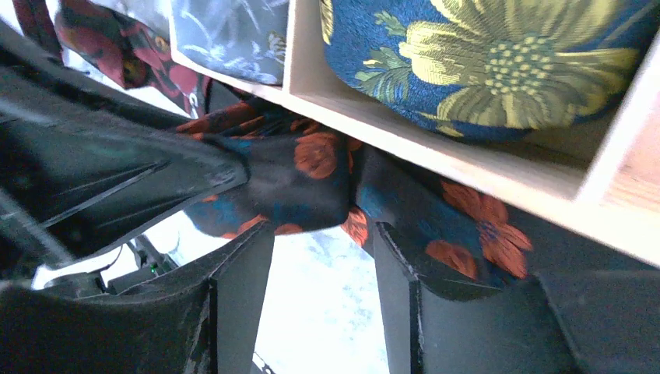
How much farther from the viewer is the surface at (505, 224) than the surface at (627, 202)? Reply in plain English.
The surface at (505, 224) sits deeper in the scene than the surface at (627, 202), by 4.3cm.
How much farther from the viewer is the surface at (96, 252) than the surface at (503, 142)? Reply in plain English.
The surface at (96, 252) sits deeper in the scene than the surface at (503, 142), by 2.5cm.
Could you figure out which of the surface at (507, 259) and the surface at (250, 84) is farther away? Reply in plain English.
Given the surface at (507, 259) and the surface at (250, 84), the farther one from the lens is the surface at (250, 84).
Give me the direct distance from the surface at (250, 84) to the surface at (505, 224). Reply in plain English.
Measured in 3D, the distance from the surface at (250, 84) to the surface at (505, 224) is 12.2cm.
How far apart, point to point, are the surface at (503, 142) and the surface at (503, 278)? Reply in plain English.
The distance from the surface at (503, 142) to the surface at (503, 278) is 5.3cm.
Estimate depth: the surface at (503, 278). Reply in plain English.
The photo places the surface at (503, 278) at a depth of 12.9cm.
